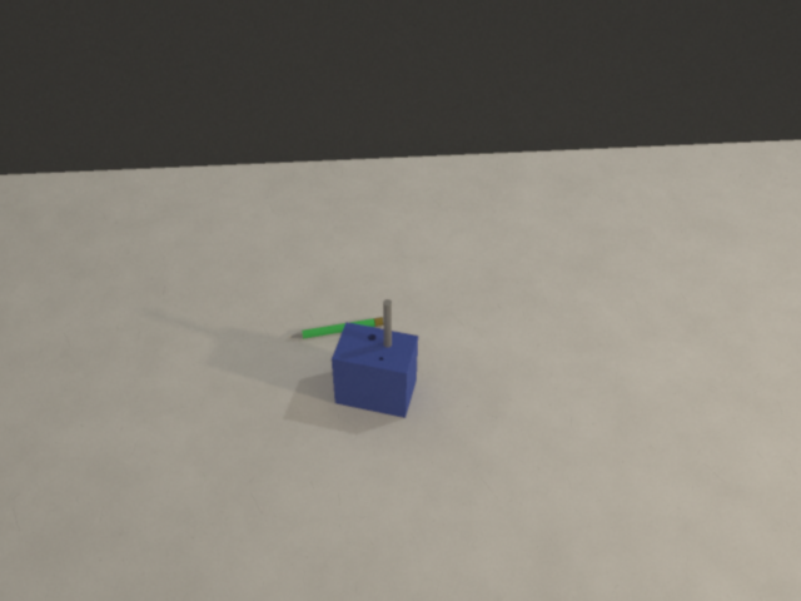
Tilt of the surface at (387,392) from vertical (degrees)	0
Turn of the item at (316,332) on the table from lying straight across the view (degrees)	13
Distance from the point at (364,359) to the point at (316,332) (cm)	12.4
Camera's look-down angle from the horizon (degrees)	46
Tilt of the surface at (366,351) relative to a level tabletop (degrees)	0
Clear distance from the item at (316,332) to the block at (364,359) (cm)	4.7
